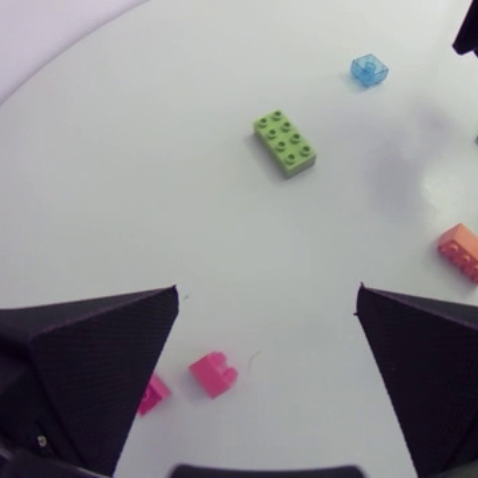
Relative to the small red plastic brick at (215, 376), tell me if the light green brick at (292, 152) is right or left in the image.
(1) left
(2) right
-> 2
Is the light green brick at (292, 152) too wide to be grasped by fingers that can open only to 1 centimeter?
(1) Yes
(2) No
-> 1
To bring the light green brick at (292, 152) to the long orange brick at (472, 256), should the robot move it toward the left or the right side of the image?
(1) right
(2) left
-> 1
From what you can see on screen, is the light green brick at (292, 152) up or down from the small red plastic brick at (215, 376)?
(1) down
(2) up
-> 2
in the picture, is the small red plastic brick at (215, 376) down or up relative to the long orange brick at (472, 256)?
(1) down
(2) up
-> 1
